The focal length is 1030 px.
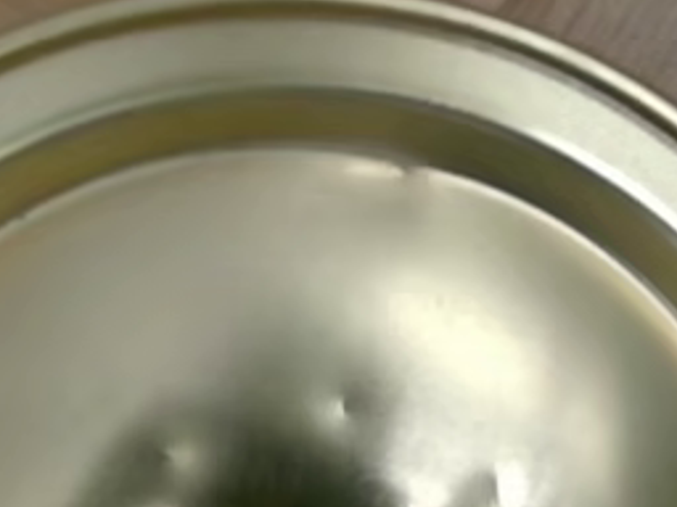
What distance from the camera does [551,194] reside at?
0.14 meters

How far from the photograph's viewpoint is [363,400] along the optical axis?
0.457 feet

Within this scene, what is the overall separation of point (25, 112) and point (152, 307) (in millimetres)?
30

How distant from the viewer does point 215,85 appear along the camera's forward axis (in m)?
0.14

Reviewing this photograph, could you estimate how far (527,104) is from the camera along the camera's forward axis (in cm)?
13.6

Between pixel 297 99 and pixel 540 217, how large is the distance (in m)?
0.04

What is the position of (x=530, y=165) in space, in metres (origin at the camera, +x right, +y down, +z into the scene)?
(0.026, -0.012, 0.138)

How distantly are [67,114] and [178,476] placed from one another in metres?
0.05

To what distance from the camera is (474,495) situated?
0.454 feet

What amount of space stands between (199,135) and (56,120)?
0.02 metres

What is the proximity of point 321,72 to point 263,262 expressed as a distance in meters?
0.03

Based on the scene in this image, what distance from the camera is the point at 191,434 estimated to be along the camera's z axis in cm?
14.0

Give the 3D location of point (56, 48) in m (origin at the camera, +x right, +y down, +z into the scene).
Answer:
(-0.037, -0.027, 0.140)

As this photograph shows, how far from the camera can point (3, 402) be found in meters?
0.14

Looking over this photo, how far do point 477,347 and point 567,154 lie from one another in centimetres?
2.8

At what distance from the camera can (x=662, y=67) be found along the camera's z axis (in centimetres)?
24.1

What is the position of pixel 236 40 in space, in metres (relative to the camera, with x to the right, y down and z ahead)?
(-0.013, -0.028, 0.139)

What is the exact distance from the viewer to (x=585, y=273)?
140mm
